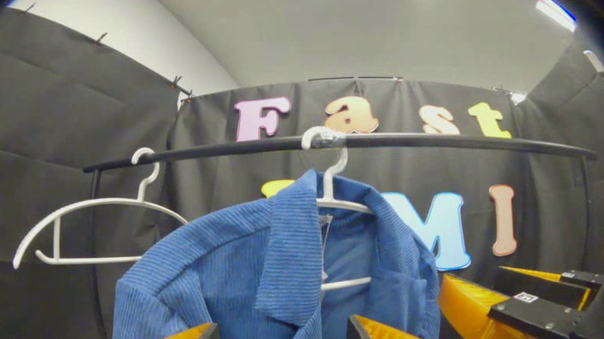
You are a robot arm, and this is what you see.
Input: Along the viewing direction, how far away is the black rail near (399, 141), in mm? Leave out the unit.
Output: 278
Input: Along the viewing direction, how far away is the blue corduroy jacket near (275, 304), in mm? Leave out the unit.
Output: 164
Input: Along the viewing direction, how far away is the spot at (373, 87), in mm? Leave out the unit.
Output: 1119
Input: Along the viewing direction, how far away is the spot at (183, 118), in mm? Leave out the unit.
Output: 1211
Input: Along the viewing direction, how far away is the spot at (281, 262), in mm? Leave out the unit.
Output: 182
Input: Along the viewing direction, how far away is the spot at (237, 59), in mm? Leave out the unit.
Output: 2376
